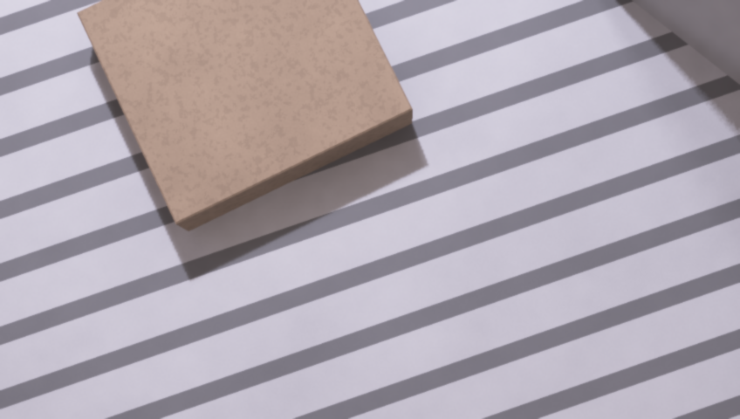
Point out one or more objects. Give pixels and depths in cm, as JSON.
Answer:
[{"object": "box", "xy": [243, 92], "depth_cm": 60.4}]

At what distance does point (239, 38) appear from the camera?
1.991 feet

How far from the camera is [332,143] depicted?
60.0cm

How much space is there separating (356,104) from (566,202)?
0.117 m

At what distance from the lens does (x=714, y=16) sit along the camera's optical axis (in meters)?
0.586

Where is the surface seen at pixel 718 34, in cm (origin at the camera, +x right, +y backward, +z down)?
(16.4, -60.1, -8.2)

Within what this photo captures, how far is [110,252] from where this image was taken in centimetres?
63.4

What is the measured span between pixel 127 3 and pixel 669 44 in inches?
10.52

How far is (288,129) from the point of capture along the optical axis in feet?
1.973

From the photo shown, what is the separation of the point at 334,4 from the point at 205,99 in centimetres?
7.6

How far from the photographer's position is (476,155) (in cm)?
63.5

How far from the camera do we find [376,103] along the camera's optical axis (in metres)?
0.602

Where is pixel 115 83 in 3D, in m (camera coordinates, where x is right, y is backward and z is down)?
(-0.120, -0.606, -0.060)

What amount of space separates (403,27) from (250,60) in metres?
0.085

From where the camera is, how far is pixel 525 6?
643mm
